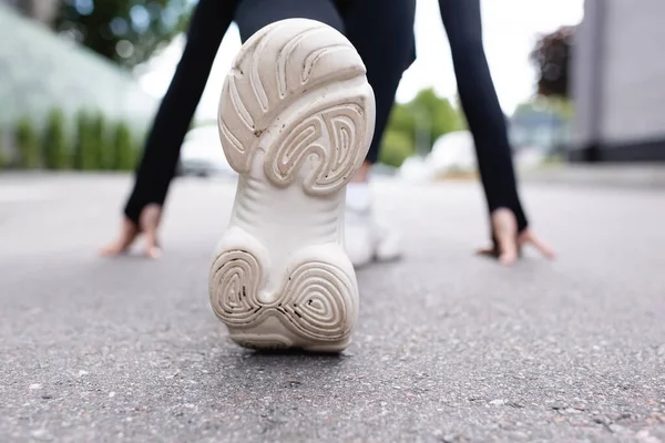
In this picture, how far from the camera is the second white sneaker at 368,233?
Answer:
~1590 millimeters
